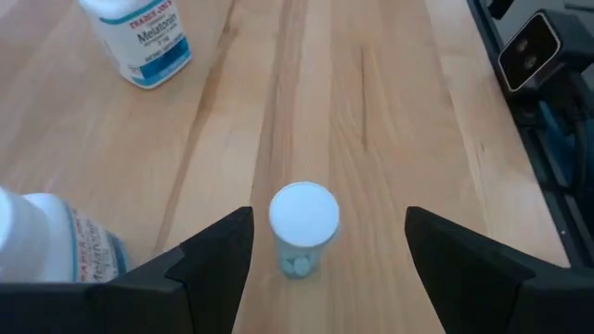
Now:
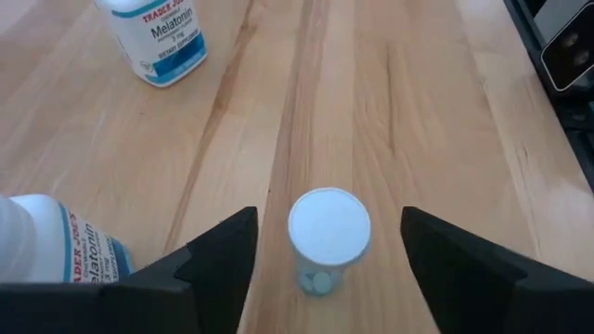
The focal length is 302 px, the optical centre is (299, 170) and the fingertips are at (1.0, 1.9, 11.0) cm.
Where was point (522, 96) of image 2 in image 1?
[482, 95]
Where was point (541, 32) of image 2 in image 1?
[501, 36]
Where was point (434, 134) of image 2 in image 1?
[403, 131]
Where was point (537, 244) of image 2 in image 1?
[489, 224]
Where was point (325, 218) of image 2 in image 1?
[300, 208]
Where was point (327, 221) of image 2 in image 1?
[302, 211]
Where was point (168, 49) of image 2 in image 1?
[154, 53]
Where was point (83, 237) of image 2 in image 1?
[86, 230]
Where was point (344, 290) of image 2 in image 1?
[321, 272]
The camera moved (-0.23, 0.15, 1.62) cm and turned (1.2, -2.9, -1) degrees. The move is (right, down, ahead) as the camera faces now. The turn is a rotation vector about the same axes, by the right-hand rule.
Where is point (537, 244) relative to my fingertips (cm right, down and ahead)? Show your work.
Match in image 1: (489, 224)
Lens distortion: small
Corrected for the turn = (489, 224) rotated by (-1.2, 2.9, 1) degrees = (511, 236)
Parallax in x = 511 - 537 = -26 px
Pixels from centre = 511 - 299 = 212 px
Depth = (focal length × move right - pixels from centre × move ahead) / parallax = (302 × (-0.23) - 212 × 1.62) / (-26) = (-69.46 - 343.44) / (-26) = -412.9 / (-26) = 15.9 cm
Right of the camera ≈ 12.8 cm
Down from the camera ≈ 4.0 cm
Offset = (right, down, depth) - fingertips = (12.8, 4.0, 15.9) - (1.0, 1.9, 11.0) = (11.8, 2.1, 4.9) cm
If I closed now, would that point be between the fingertips? no
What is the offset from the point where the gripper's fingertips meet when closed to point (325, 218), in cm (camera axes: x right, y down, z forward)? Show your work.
Match in image 1: (300, 208)
Lens distortion: small
Corrected for the turn = (300, 208) rotated by (-1.2, 2.9, 1) degrees = (315, 215)
Parallax in x = 315 - 325 = -10 px
Pixels from centre = 315 - 299 = 16 px
Depth = (focal length × move right - pixels from centre × move ahead) / parallax = (302 × (-0.23) - 16 × 1.62) / (-10) = (-69.46 - 25.92) / (-10) = -95.38 / (-10) = 9.5 cm
Right of the camera = (x - centre x) × depth / focal length = (325 - 299) × 9.5 / 302 = 0.8 cm
Down from the camera = (y - centre y) × depth / focal length = (218 - 170) × 9.5 / 302 = 1.5 cm
Offset = (right, down, depth) - fingertips = (0.8, 1.5, 9.5) - (1.0, 1.9, 11.0) = (-0.2, -0.4, -1.5) cm
If I closed now, would that point be between the fingertips? yes
